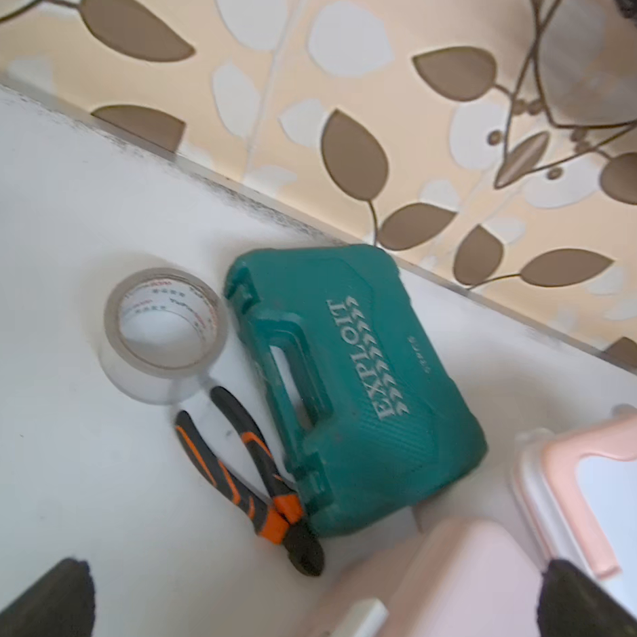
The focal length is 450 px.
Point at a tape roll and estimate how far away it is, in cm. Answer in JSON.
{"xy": [163, 321], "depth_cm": 40.8}
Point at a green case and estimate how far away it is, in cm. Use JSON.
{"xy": [393, 437], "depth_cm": 38.5}
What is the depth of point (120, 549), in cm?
30.8
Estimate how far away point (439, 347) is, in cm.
55.8
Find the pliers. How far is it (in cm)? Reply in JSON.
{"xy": [275, 517], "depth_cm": 34.7}
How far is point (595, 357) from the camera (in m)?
0.738
